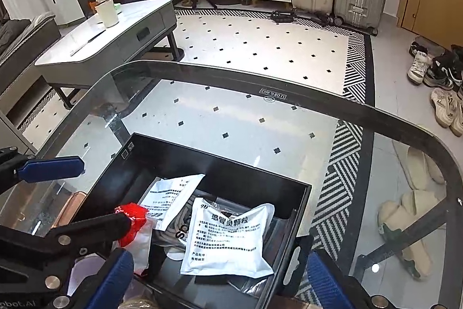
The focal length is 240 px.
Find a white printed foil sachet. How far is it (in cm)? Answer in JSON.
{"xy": [229, 238], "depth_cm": 20.9}
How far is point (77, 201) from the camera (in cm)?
28.2
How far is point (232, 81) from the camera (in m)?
0.37
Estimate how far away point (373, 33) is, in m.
1.15
